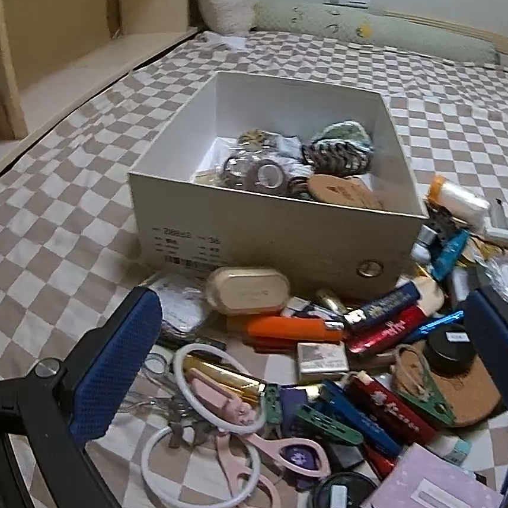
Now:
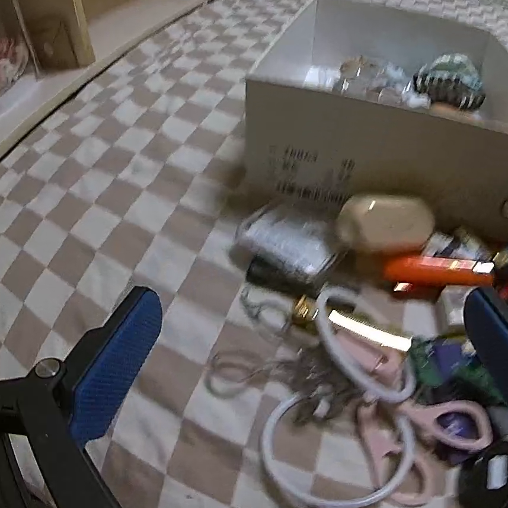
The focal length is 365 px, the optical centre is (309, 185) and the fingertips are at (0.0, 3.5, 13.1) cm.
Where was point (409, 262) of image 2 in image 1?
[267, 322]
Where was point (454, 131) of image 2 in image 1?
[304, 210]
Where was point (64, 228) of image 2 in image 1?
[2, 289]
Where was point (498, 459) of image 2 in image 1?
[338, 488]
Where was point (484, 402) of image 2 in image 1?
[321, 439]
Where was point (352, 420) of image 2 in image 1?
[214, 447]
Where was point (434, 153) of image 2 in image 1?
[283, 231]
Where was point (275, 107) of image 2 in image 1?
[154, 196]
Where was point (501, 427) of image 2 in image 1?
[340, 460]
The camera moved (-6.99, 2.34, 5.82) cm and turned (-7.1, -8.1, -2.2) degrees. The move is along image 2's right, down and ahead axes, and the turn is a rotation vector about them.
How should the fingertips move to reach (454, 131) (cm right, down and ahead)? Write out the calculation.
In image 1: (304, 210)
Lens distortion: too large to triangulate
Estimated depth: about 23.4 cm
Right of the camera: about 10.0 cm
Down from the camera: about -3.7 cm
From the fingertips = (right, down, depth) - fingertips = (10.0, -3.7, 23.4) - (0.0, 3.5, 13.1) = (10.0, -7.2, 10.3) cm
Between the fingers? no
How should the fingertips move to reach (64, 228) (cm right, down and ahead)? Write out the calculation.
In image 1: (2, 289)
Lens distortion: too large to triangulate
Estimated depth: about 26.5 cm
Right of the camera: about -21.4 cm
Down from the camera: about 3.8 cm
From the fingertips = (right, down, depth) - fingertips = (-21.4, 3.8, 26.5) - (0.0, 3.5, 13.1) = (-21.4, 0.3, 13.4) cm
Between the fingers? no
